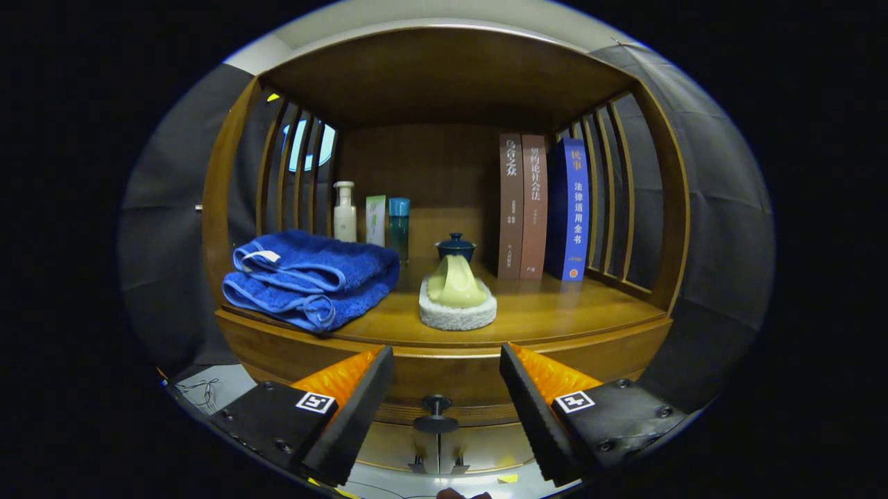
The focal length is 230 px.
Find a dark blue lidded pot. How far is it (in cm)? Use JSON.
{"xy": [456, 246], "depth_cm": 38.5}
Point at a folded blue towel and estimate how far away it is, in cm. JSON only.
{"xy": [312, 277], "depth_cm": 18.4}
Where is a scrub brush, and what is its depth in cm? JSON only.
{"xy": [456, 283], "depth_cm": 20.0}
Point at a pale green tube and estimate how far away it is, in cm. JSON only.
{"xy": [375, 220], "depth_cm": 39.5}
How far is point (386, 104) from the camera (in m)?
0.33
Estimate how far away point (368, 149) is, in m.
0.45
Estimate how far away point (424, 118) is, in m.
0.41
